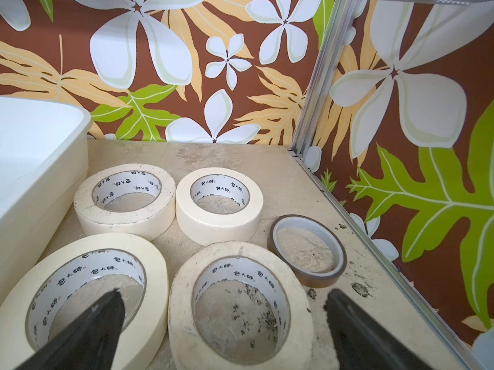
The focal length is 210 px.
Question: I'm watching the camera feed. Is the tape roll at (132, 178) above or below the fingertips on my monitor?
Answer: In the image, the tape roll at (132, 178) is above the fingertips.

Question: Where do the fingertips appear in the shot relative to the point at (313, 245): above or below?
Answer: The fingertips appear below the point at (313, 245) in the shot.

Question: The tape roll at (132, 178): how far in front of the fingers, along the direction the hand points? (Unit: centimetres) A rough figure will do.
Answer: The tape roll at (132, 178) is 21 cm ahead.

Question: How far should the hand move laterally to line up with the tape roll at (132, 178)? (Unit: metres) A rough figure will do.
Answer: 0.13 m to the left, approximately.

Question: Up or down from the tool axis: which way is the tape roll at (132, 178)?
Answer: It's down in the gripper's frame.

